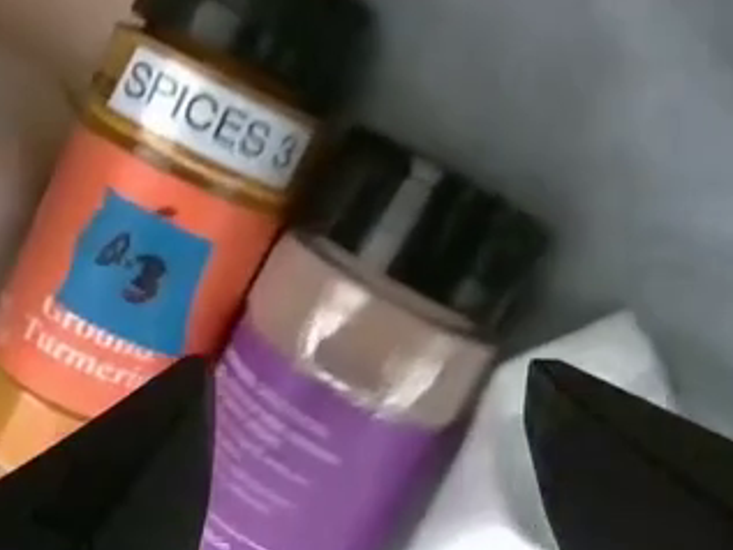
Question: Determine whether the purple-labelled bottle at (336, 421) or the spot at (428, 68) is closer to the camera. Return JSON.
Answer: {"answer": "purple-labelled bottle at (336, 421)"}

Question: Range to the orange-labelled bottle at (151, 257) in cm? Return JSON.
Answer: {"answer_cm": 13.4}

Question: How far apart are the spot at (248, 123) and the purple-labelled bottle at (336, 421) in real space, point to point in cm? Return JSON.
Answer: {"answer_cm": 5.5}

Question: Which of the spot at (248, 123) or the spot at (597, 461) is the shorter distance from the camera? Return JSON.
Answer: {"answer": "spot at (597, 461)"}

Question: Quick one: depth of the spot at (40, 236) in cm? Return JSON.
Answer: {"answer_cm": 13.7}

Question: Tell me how far into the scene the spot at (579, 169) sits, measured from the camera. I need it in cm. Return JSON.
Answer: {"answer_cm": 15.3}

Question: Report the depth value at the spot at (447, 21). I need it in cm. Return JSON.
Answer: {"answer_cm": 15.3}

